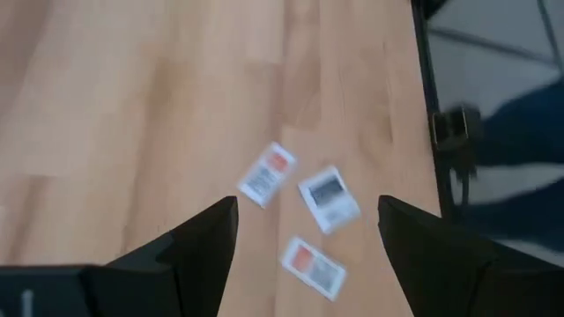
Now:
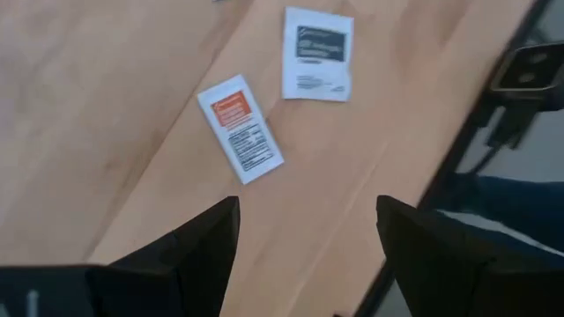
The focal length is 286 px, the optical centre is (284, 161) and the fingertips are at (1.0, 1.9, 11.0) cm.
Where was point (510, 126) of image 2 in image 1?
[463, 165]
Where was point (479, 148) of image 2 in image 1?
[456, 185]
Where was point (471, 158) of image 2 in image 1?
[457, 193]
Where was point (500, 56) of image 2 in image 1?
[428, 121]
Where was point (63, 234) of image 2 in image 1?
out of view
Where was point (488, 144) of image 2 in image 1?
[460, 181]
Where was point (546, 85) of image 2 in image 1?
[465, 135]
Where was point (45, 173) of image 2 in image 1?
out of view
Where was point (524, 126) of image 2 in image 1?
[471, 163]
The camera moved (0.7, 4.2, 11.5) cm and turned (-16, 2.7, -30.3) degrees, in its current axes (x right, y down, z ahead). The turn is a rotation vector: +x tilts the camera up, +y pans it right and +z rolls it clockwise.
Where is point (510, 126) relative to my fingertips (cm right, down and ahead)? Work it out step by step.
In image 1: (463, 165)
Lens distortion: small
Without the rotation = (463, 165) rotated by (16, -2.7, 30.3) degrees = (439, 173)
Parallax in x = 439 - 510 = -71 px
Pixels from centre = 439 - 284 = 155 px
Depth = (focal length · move right - pixels from centre · move ahead) / parallax = (286 · 0.7 - 155 · 11.5) / (-71) = (200.2 - 1782.5) / (-71) = -1582.3 / (-71) = 22.3 cm
Right of the camera ≈ 17.9 cm
Down from the camera ≈ -2.8 cm
Offset = (right, down, depth) - fingertips = (17.9, -2.8, 22.3) - (1.0, 1.9, 11.0) = (16.9, -4.7, 11.3) cm
Is that point where the fingertips would close? no
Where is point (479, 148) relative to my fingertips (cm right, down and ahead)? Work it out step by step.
In image 1: (456, 185)
Lens distortion: small
Without the rotation = (456, 185) rotated by (16, -2.7, 30.3) degrees = (421, 185)
Parallax in x = 421 - 479 = -58 px
Pixels from centre = 421 - 284 = 137 px
Depth = (focal length · move right - pixels from centre · move ahead) / parallax = (286 · 0.7 - 137 · 11.5) / (-58) = (200.2 - 1575.5) / (-58) = -1375.3 / (-58) = 23.7 cm
Right of the camera ≈ 16.4 cm
Down from the camera ≈ -1.1 cm
Offset = (right, down, depth) - fingertips = (16.4, -1.1, 23.7) - (1.0, 1.9, 11.0) = (15.4, -3.0, 12.7) cm
Is that point where the fingertips would close? no
